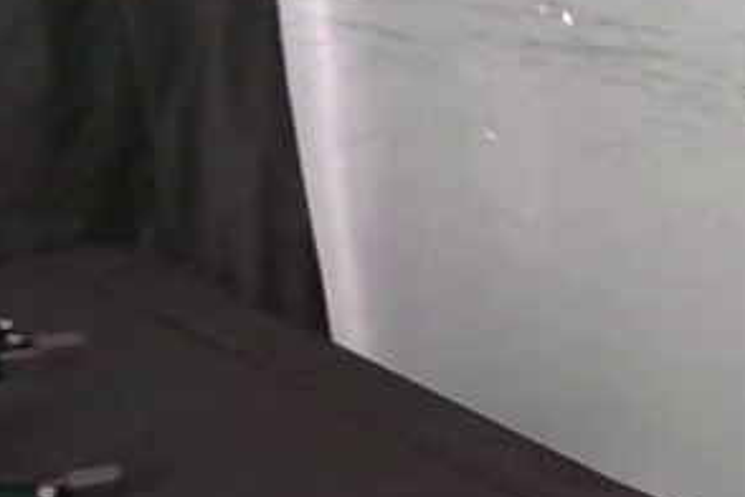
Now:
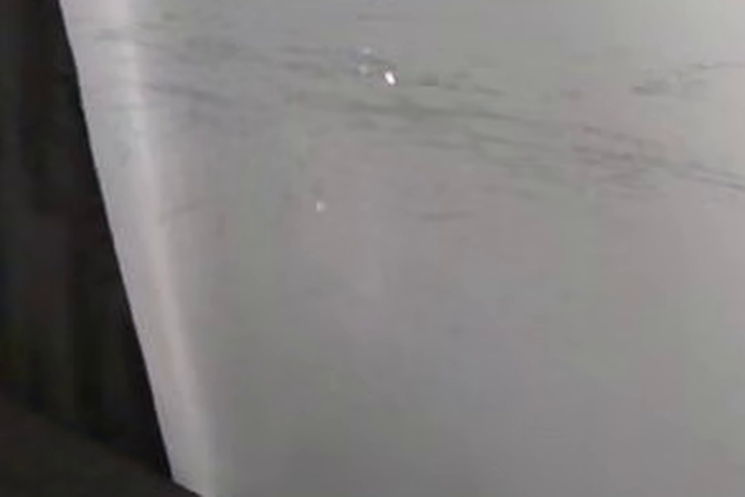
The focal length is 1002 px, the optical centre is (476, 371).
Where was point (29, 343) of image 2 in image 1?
[222, 253]
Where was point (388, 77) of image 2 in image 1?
[566, 17]
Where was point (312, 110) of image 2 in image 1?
[491, 46]
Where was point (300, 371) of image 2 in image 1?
[461, 288]
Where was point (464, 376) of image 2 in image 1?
[618, 295]
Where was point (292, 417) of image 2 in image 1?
[451, 330]
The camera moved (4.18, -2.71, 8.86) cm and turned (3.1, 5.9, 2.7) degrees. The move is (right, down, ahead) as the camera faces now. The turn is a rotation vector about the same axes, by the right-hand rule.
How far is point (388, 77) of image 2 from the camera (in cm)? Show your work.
In image 1: (566, 17)
Lens distortion: small
Without the rotation = (566, 17) rotated by (-3.1, -5.9, -2.7) degrees = (447, 77)
Shift in x = 447 - 388 = 59 px
Pixels from centre = 447 - 476 = -29 px
Depth = (focal length * move right - pixels from centre * move ahead) / shift = (1002 * 4.18 - (-29) * 8.86) / 59 = (4188.36 - (-256.94)) / 59 = 4445.3 / 59 = 75.3 cm
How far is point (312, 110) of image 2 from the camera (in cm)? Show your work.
In image 1: (491, 46)
Lens distortion: small
Without the rotation = (491, 46) rotated by (-3.1, -5.9, -2.7) degrees = (374, 106)
Shift in x = 374 - 312 = 62 px
Pixels from centre = 374 - 476 = -102 px
Depth = (focal length * move right - pixels from centre * move ahead) / shift = (1002 * 4.18 - (-102) * 8.86) / 62 = (4188.36 - (-903.72)) / 62 = 5092.08 / 62 = 82.1 cm
